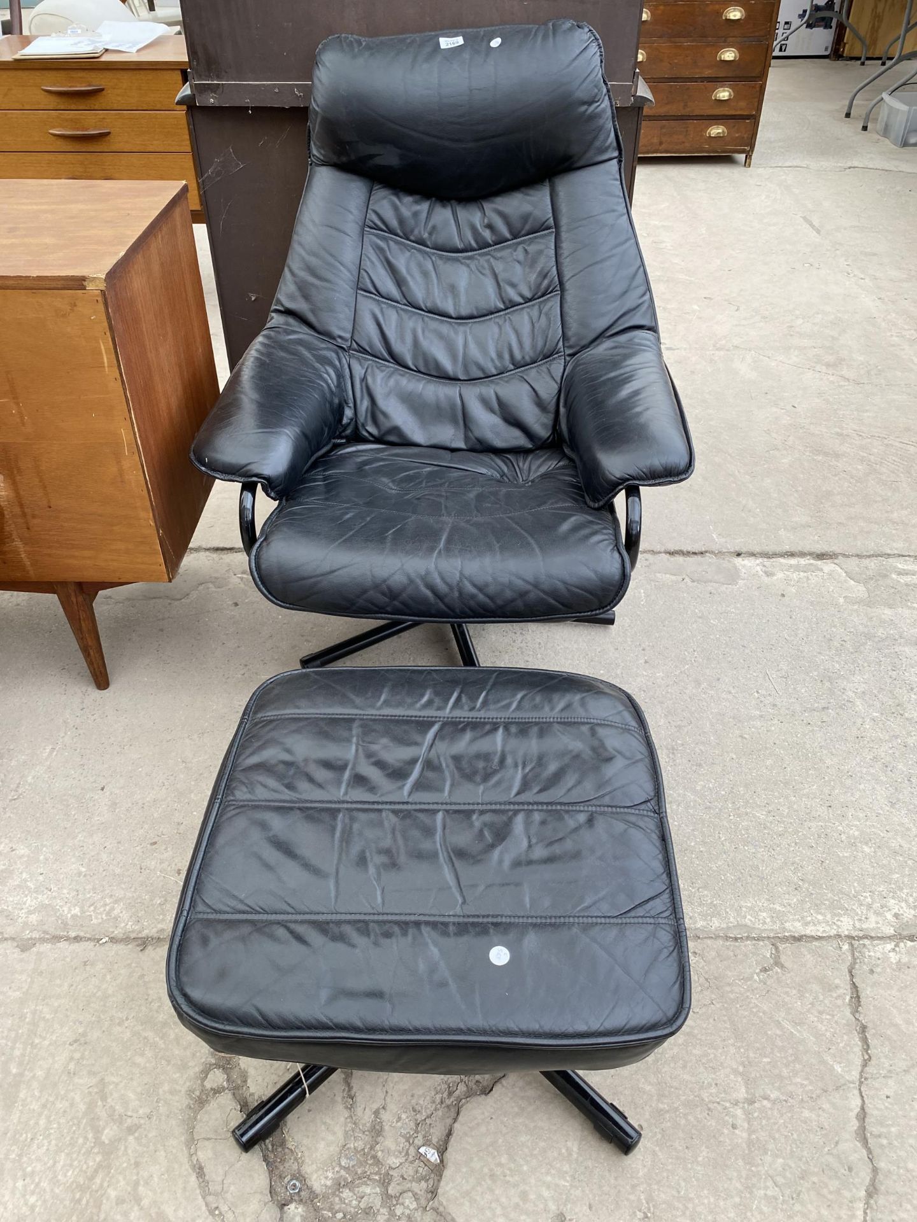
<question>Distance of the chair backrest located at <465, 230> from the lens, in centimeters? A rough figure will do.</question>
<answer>201 centimeters from the camera.</answer>
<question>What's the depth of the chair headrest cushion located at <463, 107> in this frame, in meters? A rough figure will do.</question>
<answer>About 1.89 meters from the camera.</answer>
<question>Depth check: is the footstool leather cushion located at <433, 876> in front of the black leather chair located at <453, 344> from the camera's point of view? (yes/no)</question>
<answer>Yes</answer>
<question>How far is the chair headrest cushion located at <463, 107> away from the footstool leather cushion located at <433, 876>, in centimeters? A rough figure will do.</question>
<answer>They're about 120 centimeters apart.</answer>
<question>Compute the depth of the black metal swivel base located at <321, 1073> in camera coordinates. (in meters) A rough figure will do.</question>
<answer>I'd say 1.43 meters.</answer>
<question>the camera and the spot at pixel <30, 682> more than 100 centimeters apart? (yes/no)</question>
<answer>Yes</answer>
